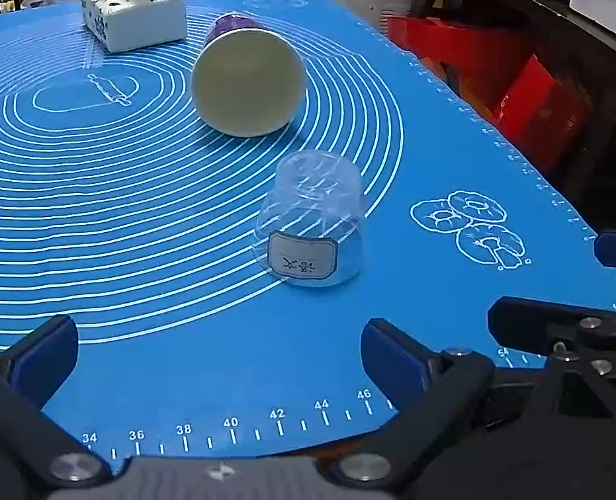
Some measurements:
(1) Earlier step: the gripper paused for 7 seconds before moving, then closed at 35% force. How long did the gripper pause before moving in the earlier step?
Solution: The gripper paused for 7 seconds.
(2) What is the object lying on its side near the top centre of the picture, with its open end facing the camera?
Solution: A cup
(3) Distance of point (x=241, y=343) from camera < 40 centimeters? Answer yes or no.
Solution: Yes
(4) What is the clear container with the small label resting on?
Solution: The blue mat
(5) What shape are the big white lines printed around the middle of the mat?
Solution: They are concentric circles.
